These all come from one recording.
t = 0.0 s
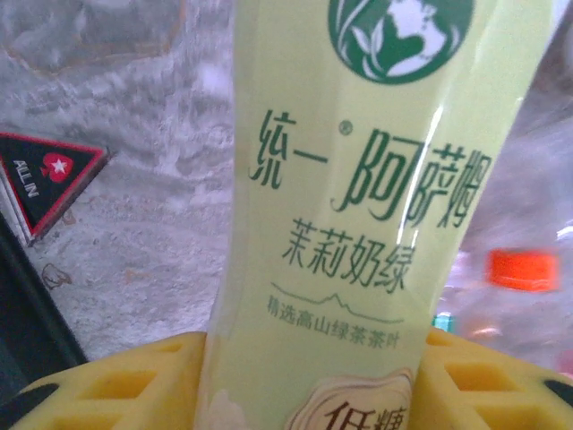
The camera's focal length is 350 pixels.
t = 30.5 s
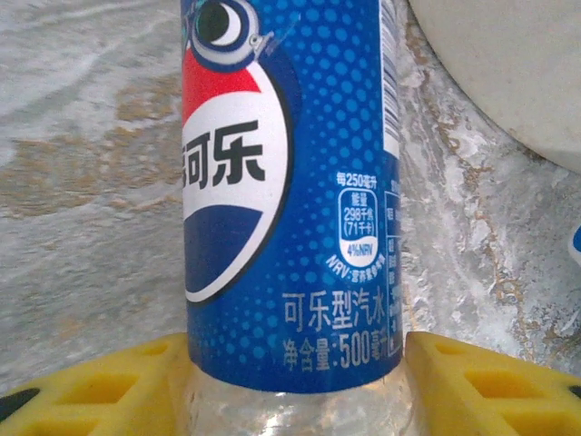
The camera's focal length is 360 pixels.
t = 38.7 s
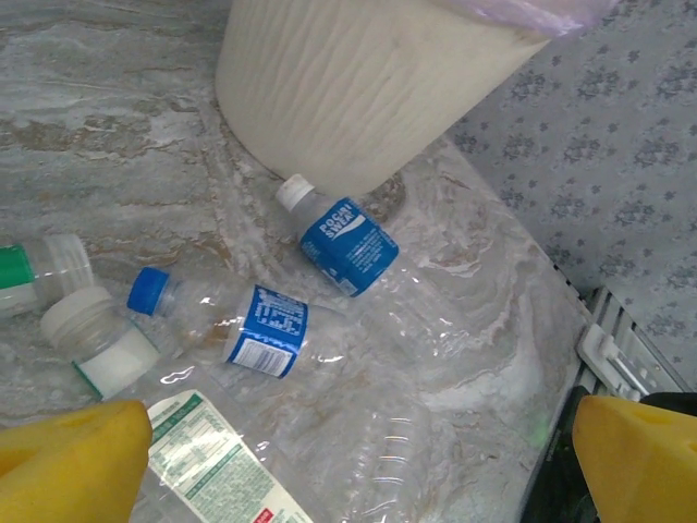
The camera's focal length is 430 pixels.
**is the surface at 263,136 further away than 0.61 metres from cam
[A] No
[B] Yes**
A

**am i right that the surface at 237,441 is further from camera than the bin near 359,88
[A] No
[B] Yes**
A

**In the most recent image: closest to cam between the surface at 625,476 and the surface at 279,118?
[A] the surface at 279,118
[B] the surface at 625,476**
B

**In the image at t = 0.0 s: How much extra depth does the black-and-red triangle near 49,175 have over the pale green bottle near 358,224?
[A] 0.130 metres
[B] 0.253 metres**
A

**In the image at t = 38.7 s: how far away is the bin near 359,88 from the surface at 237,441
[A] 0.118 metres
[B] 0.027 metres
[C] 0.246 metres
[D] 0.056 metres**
C

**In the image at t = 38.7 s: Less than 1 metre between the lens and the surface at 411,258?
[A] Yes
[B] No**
A

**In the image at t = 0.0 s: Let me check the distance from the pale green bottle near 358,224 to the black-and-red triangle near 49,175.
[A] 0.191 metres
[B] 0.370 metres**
A

